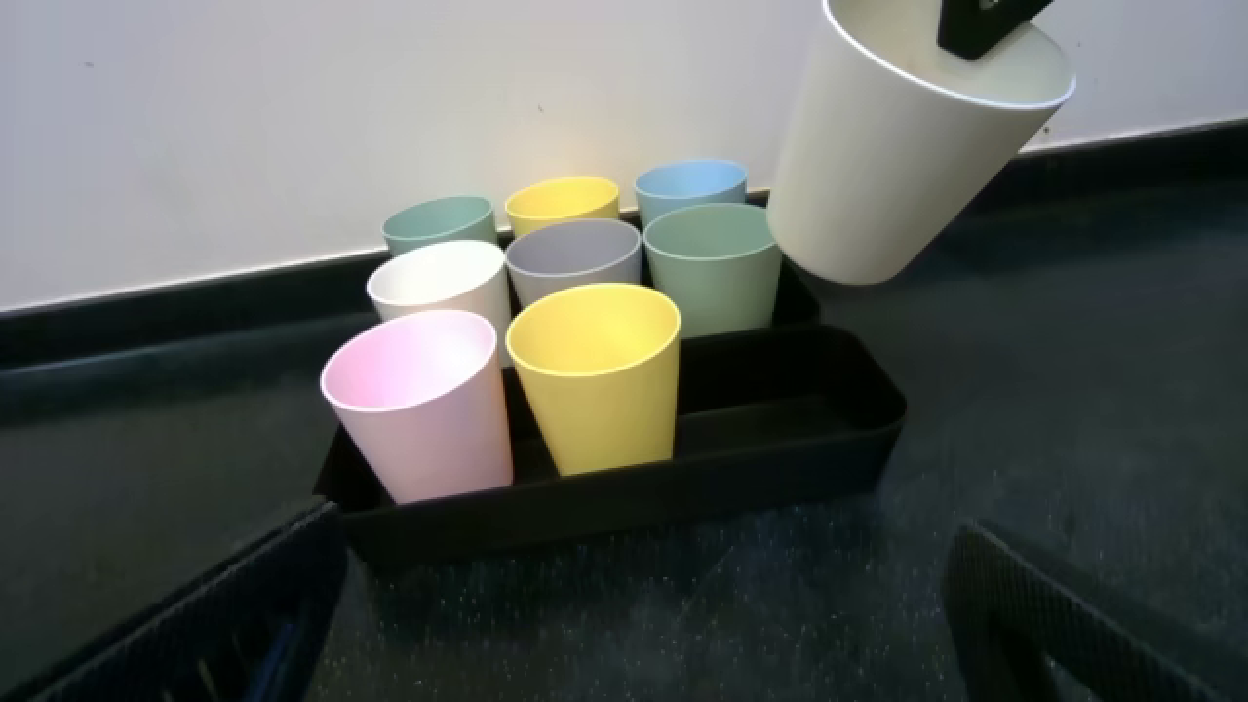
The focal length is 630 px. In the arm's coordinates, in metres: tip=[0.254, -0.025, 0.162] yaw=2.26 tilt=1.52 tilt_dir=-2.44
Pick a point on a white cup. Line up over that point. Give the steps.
White cup: pixel (907, 135)
Spot straight below the gripper: below the image
Offset right in the image ≈ 0.081 m
Offset up in the image ≈ 0.127 m
Image right, in the arm's axes = (cos(yaw), sin(yaw)) = (cos(2.26), sin(2.26)) = (-0.636, 0.772)
Image up, in the arm's axes = (-sin(yaw), cos(yaw)) = (-0.772, -0.636)
Move = offset right × image right + offset up × image up = 0.081 × (-0.636, 0.772) + 0.127 × (-0.772, -0.636) = (-0.150, -0.018) m
Goal = tip + move = (0.254, -0.025) + (-0.150, -0.018) = (0.104, -0.043) m
Distance to move = √((-0.150)² + (-0.018)²) = 0.151 m
Already lined up (within 0.02 m)? 0.151 ≥ 0.02, so no
